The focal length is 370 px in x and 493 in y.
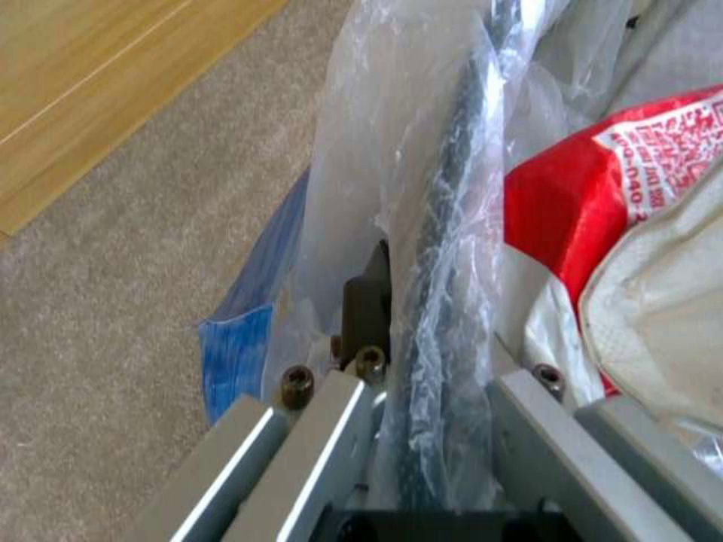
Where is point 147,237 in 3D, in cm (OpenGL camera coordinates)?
(-23.6, 3.0, -40.5)

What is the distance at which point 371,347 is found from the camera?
0.11m

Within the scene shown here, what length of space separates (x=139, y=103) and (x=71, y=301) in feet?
0.58

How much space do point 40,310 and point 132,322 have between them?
85mm

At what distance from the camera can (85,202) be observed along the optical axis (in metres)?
0.40

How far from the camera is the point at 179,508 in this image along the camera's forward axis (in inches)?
2.56

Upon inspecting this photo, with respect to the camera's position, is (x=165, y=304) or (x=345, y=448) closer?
(x=345, y=448)

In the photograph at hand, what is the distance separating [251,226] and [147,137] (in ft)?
0.47

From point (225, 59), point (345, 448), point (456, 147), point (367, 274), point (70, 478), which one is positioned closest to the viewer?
point (345, 448)

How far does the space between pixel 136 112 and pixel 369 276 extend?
1.353 feet

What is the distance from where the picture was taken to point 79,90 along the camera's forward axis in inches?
13.71

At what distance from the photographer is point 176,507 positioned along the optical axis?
0.07 m

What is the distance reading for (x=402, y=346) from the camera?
0.10 meters

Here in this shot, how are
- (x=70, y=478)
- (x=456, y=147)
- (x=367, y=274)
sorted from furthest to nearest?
(x=70, y=478) > (x=367, y=274) > (x=456, y=147)

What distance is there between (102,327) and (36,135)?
5.76 inches

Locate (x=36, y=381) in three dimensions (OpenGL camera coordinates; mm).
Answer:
(-315, -79, -353)

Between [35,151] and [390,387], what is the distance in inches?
16.07

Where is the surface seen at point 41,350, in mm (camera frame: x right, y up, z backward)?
(-315, -58, -359)

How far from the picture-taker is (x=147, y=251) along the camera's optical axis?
40.2cm

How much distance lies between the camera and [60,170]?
1.224 feet

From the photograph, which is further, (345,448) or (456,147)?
(456,147)

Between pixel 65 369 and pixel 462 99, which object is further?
pixel 65 369

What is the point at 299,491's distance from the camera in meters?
0.07
